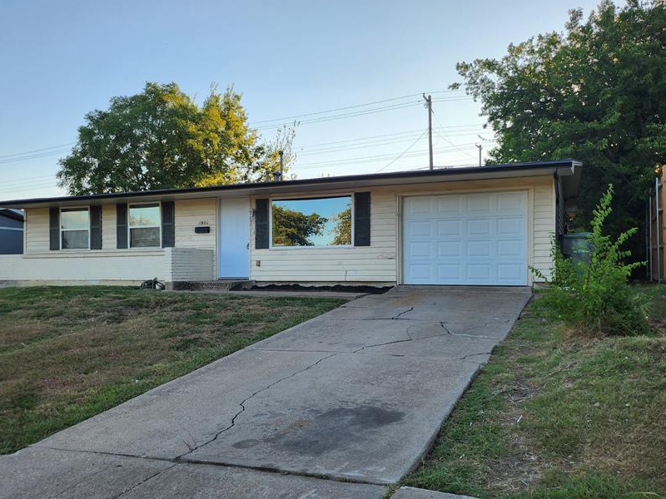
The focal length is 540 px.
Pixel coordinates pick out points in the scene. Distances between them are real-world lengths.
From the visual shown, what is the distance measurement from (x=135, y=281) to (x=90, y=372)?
8410 millimetres

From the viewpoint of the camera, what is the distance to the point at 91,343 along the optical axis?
7.64 meters

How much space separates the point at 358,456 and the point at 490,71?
2145cm

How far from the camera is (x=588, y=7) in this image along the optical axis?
21.4 meters

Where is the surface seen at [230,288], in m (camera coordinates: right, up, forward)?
(-2.62, -0.99, 13.58)

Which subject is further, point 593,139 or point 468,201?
point 593,139

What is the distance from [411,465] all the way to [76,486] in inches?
85.3

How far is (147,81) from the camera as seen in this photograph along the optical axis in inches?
1116

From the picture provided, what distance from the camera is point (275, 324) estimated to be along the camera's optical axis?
8.47m

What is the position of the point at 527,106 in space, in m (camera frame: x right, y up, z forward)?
(7.25, 5.35, 20.88)

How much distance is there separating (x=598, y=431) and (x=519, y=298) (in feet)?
21.6

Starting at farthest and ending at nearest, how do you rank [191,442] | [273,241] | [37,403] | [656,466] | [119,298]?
[273,241] → [119,298] → [37,403] → [191,442] → [656,466]

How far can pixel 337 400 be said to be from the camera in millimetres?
4709

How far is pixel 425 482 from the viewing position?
3099 mm

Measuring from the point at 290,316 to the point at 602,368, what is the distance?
541 cm

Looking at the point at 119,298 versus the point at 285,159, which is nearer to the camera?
the point at 119,298

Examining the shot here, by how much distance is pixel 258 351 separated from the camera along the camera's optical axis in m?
6.86

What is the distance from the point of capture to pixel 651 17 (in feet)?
62.7

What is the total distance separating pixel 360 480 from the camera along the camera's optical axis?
3.16 m

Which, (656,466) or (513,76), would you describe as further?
(513,76)

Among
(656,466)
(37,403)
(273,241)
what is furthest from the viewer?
(273,241)

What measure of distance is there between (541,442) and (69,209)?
15.8 meters

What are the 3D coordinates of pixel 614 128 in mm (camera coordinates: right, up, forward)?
(9193, 3937, 18351)
